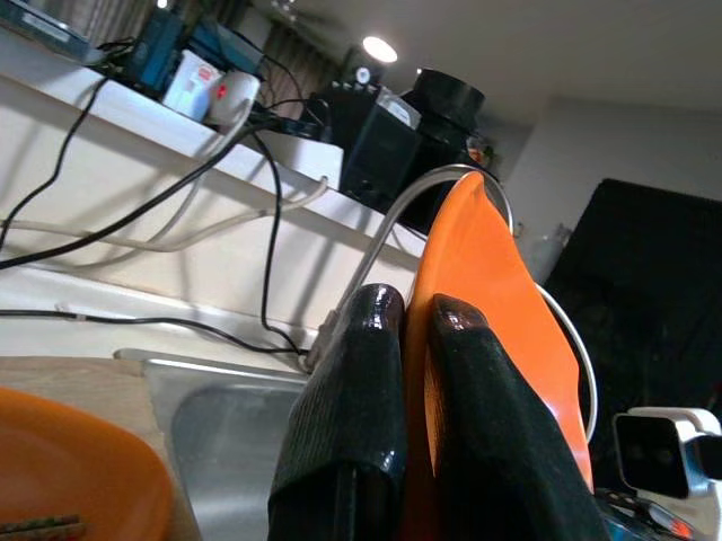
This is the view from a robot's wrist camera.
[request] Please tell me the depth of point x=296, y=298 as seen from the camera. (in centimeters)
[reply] 65.3
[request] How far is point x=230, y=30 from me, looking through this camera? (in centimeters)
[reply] 51.0
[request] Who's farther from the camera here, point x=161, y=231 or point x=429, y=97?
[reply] point x=429, y=97
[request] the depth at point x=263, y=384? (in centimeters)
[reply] 54.2
